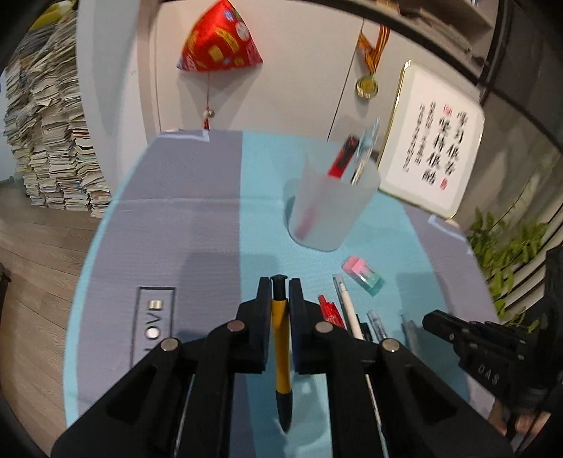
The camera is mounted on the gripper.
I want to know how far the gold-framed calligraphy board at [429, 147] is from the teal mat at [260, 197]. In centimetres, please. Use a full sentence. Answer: A straight line from the gold-framed calligraphy board at [429, 147] to the teal mat at [260, 197] would be 28.8 centimetres long.
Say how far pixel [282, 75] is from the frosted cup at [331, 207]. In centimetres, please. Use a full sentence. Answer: As the crow flies, pixel [282, 75] to the frosted cup at [331, 207] is 46.6 centimetres.
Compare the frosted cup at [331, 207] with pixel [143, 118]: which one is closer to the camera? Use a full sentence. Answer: Looking at the frosted cup at [331, 207] and pixel [143, 118], the camera sits closer to the frosted cup at [331, 207].
